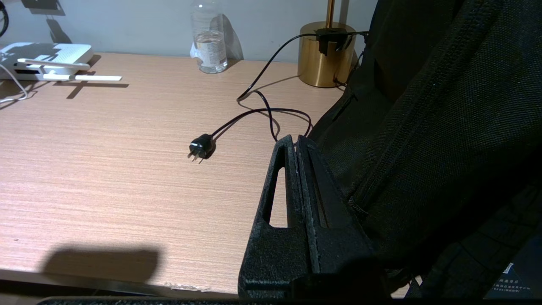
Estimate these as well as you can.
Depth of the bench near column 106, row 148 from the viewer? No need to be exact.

445 mm

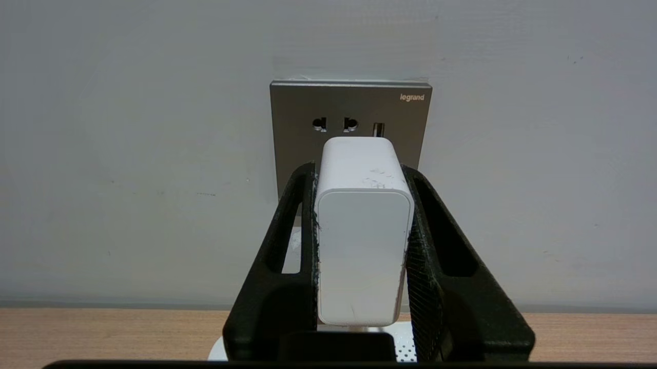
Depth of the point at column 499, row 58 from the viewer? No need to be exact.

168 mm

